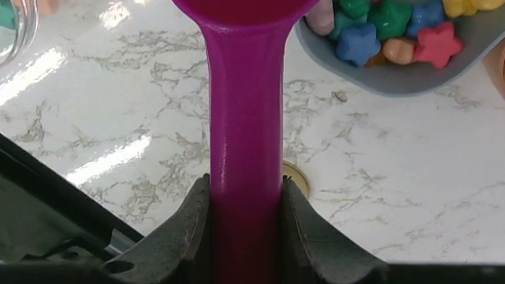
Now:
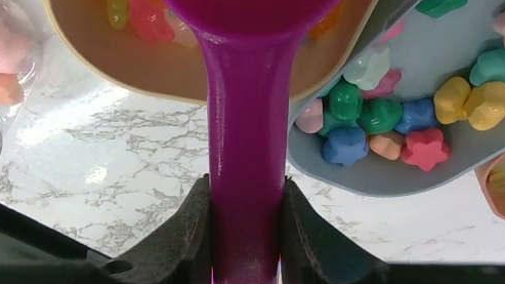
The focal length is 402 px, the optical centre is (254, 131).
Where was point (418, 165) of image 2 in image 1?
[432, 61]
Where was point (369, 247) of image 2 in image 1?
[397, 214]
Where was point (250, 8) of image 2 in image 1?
moved
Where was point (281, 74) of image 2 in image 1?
moved
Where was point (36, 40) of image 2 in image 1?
out of view
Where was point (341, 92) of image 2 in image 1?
out of view
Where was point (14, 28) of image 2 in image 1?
out of view
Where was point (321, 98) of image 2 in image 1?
out of view
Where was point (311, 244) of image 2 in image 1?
on the gripper
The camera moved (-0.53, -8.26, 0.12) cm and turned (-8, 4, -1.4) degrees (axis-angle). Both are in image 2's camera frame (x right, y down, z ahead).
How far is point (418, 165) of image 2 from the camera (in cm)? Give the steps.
Match in image 1: (432, 61)
Lens distortion: small
Without the rotation = (432, 61) rotated by (8, -4, 1.4) degrees = (407, 8)
Shift in y = 8 - 165 = -157 px
Pixels from centre = 8 - 131 = -123 px
Depth = (focal length · move down - pixels from centre · move ahead) / shift = (402 · (-8.26) - (-123) · 0.12) / (-157) = (-3320.52 - (-14.76)) / (-157) = -3305.76 / (-157) = 21.1 cm
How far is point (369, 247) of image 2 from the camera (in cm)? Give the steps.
Match in image 1: (397, 214)
Lens distortion: small
Without the rotation = (397, 214) rotated by (8, -4, 1.4) degrees = (362, 159)
Shift in y = 159 - 247 = -88 px
Pixels from centre = 159 - 131 = 28 px
Depth = (focal length · move down - pixels from centre · move ahead) / shift = (402 · (-8.26) - 28 · 0.12) / (-88) = (-3320.52 - 3.36) / (-88) = -3323.88 / (-88) = 37.8 cm
